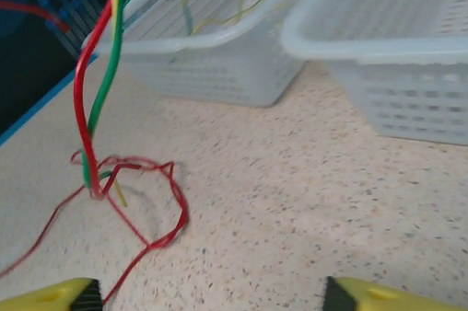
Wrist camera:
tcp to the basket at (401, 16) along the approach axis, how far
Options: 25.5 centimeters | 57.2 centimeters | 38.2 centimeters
25.5 centimeters
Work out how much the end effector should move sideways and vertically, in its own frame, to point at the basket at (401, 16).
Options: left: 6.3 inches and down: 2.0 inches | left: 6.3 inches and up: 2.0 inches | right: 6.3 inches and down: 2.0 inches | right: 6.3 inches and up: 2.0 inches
right: 6.3 inches and up: 2.0 inches
